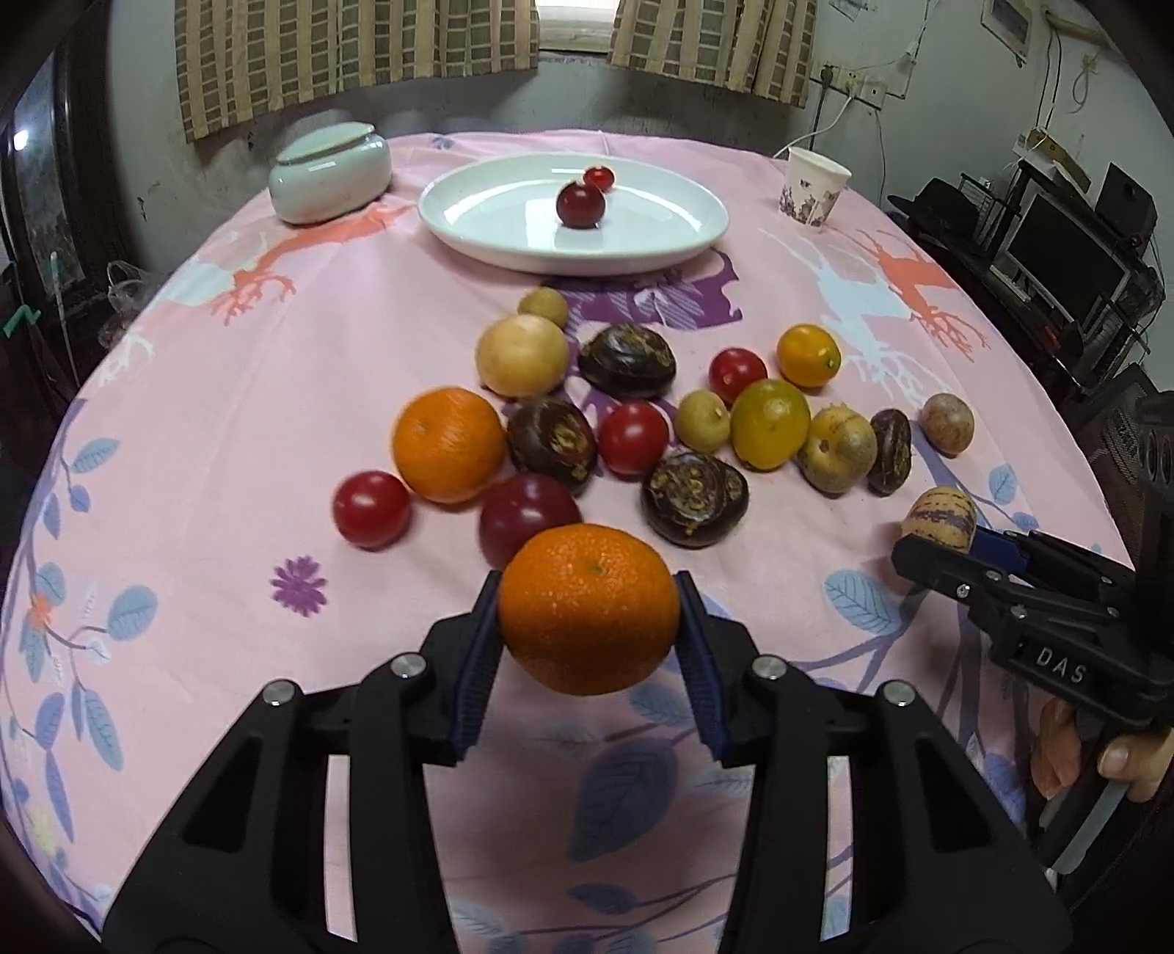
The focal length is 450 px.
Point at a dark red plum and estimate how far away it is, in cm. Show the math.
Pixel: (524, 511)
Edges: (479, 539), (566, 486)
Apparent size = sqrt((566 - 479)^2 + (539 - 486)^2) = 102 px
Real size ≈ 3.5 cm
Depth = focal length * real size / apparent size = 450 * 3.5 / 102 = 15.4 cm
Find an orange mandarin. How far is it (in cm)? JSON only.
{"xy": [587, 610], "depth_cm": 9.4}
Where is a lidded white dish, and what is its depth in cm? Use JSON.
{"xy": [330, 173], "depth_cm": 31.2}
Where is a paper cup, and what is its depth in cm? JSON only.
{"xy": [814, 188], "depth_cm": 35.3}
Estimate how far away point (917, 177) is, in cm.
89.0
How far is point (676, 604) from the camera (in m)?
0.104
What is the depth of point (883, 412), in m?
0.197
